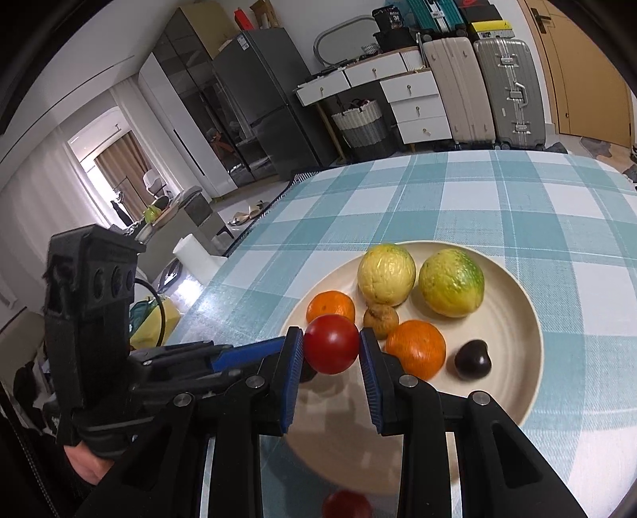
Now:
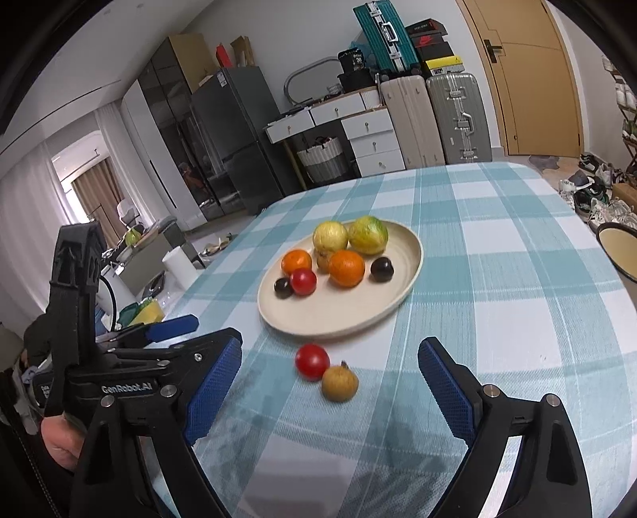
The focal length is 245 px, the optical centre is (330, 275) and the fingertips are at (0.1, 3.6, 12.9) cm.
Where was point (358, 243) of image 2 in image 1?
[439, 303]
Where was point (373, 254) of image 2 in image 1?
[459, 318]
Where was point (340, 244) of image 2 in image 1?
[405, 290]
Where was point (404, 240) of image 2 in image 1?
[500, 289]
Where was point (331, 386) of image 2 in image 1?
out of view
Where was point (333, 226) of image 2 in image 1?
[393, 260]
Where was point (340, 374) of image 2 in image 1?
out of view
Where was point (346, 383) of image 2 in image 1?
out of view
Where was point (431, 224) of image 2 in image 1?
[533, 258]
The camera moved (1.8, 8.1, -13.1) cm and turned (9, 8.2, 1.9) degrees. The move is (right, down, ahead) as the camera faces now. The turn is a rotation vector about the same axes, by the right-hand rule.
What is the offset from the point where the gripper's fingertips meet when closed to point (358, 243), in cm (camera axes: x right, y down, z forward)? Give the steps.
In image 1: (439, 303)
Lens distortion: small
With the camera's turn undone = (439, 303) rotated by (-9, -8.2, -1.9) degrees = (403, 338)
Shift in y = 338 − 243 = 95 px
Pixels from centre = 338 − 275 = 63 px
Depth = (focal length × move down − pixels from centre × move ahead) ÷ shift = (245 × 8.1 − 63 × (-13.1)) ÷ 95 = (1984.5 − (-825.3)) ÷ 95 = 2809.8 ÷ 95 = 29.6 cm
Right of the camera ≈ 3.5 cm
Down from the camera ≈ -4.0 cm
From the fingertips = (right, down, depth) − fingertips = (3.5, -4.0, 29.6) − (0.1, 3.6, 12.9) = (3.4, -7.6, 16.7) cm
Is that point where the fingertips would close? no
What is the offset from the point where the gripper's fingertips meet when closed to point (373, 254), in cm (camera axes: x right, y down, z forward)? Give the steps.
In image 1: (459, 318)
Lens distortion: large, but it has little effect on this depth
With the camera's turn undone = (459, 318) rotated by (-9, -8.2, -1.9) degrees = (423, 351)
Shift in y = 351 − 254 = 97 px
Pixels from centre = 351 − 275 = 76 px
Depth = (focal length × move down − pixels from centre × move ahead) ÷ shift = (245 × 8.1 − 76 × (-13.1)) ÷ 97 = (1984.5 − (-995.6)) ÷ 97 = 2980.1 ÷ 97 = 30.7 cm
Right of the camera = (x − centre x) × depth ÷ focal length = (373 − 330) × 30.7 ÷ 245 = 5.4 cm
Down from the camera = (y − centre y) × depth ÷ focal length = (254 − 275) × 30.7 ÷ 245 = -2.6 cm
From the fingertips = (right, down, depth) − fingertips = (5.4, -2.6, 30.7) − (0.1, 3.6, 12.9) = (5.3, -6.2, 17.8) cm
Is that point where the fingertips would close? no
